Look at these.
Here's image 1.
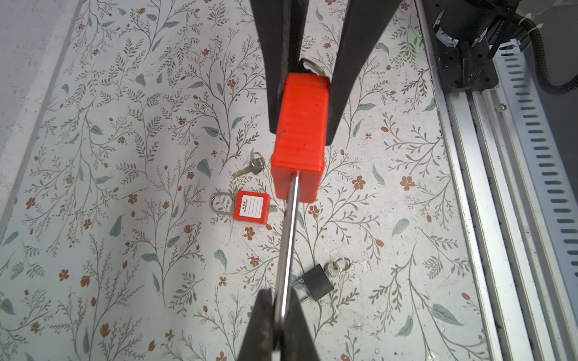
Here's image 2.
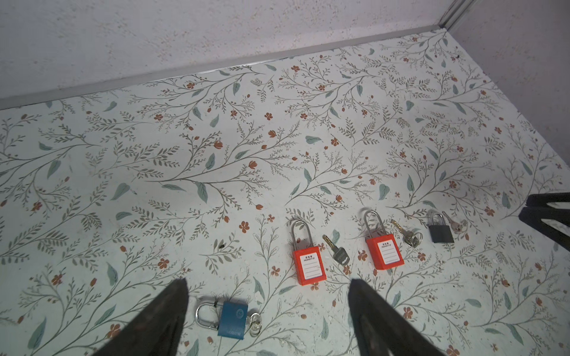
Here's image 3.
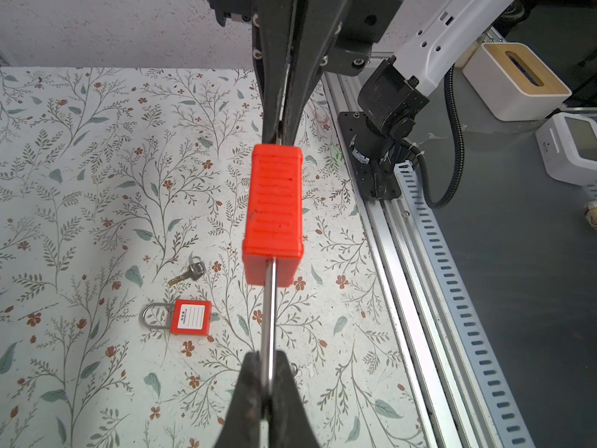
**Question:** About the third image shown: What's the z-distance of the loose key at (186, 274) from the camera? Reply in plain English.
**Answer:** In camera coordinates, the loose key at (186, 274) has a depth of 338 millimetres.

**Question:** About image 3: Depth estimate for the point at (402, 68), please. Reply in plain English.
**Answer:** The camera sees the point at (402, 68) at a depth of 361 millimetres.

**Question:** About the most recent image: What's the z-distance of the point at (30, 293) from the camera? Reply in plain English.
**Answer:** The point at (30, 293) sits 288 millimetres from the camera.

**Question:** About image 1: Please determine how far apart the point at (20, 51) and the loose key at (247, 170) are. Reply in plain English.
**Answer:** The segment joining the point at (20, 51) and the loose key at (247, 170) has a length of 535 millimetres.

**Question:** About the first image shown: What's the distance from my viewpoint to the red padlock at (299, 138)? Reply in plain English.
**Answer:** The camera is separated from the red padlock at (299, 138) by 89 millimetres.

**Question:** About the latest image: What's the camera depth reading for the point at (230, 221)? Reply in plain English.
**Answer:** The estimated depth of the point at (230, 221) from the camera is 391 millimetres.

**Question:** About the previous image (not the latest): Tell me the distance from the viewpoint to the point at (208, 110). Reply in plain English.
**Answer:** The range from the camera to the point at (208, 110) is 401 millimetres.

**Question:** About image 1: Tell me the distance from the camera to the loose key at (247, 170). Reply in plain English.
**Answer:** As far as I can tell, the loose key at (247, 170) is 346 millimetres from the camera.

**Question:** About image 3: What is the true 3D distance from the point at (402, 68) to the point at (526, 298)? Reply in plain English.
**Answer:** The Euclidean distance from the point at (402, 68) to the point at (526, 298) measures 368 millimetres.

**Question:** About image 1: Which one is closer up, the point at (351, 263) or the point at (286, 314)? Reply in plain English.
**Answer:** For the point at (351, 263) versus the point at (286, 314), closer to the camera is the point at (286, 314).

